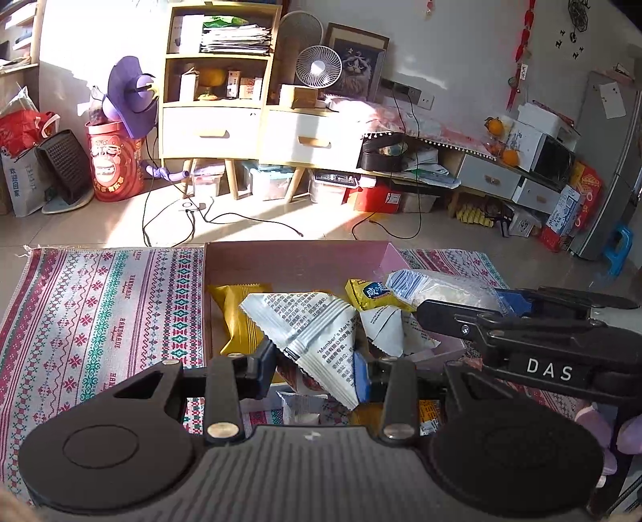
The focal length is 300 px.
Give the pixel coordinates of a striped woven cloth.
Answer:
(100,313)

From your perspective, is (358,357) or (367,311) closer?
(358,357)

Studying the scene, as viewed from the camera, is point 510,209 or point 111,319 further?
point 510,209

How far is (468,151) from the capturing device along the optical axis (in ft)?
3.87

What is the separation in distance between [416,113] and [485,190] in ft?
1.83

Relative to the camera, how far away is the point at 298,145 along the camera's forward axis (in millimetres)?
1061

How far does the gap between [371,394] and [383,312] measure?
0.20m

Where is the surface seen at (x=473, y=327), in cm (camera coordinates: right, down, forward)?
(7.7, 2.5, 12.7)

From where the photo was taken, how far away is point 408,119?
3.621 feet

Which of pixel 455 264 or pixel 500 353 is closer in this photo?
pixel 500 353

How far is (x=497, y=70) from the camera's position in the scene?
3.750 ft

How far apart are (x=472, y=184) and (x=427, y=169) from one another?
30.5 centimetres

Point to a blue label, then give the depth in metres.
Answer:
(370, 292), 0.335 metres

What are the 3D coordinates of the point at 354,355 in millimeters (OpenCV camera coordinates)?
(19, 35, 127)

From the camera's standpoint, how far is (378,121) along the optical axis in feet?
3.44

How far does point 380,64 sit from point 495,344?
4.653ft

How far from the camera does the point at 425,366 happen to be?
10.15 inches

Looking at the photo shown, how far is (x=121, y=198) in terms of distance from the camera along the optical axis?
1.04 metres

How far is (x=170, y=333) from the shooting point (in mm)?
281
